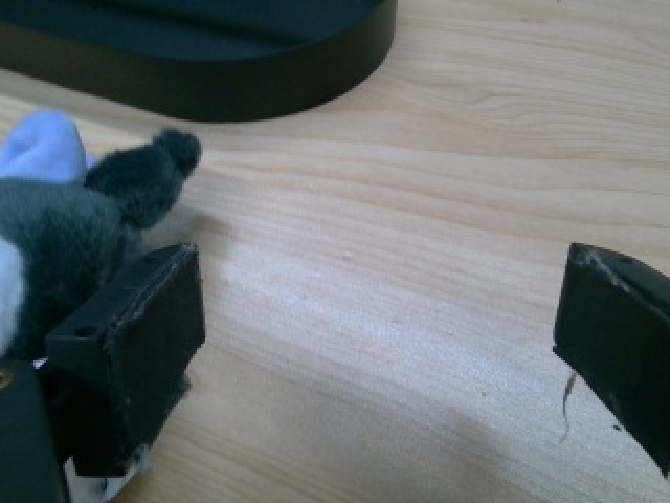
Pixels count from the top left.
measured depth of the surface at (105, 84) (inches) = 7.6
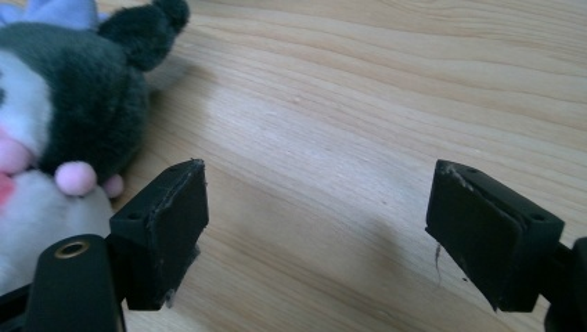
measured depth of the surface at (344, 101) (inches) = 5.5
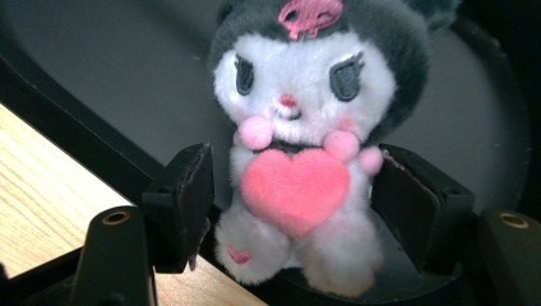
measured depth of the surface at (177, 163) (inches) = 3.2
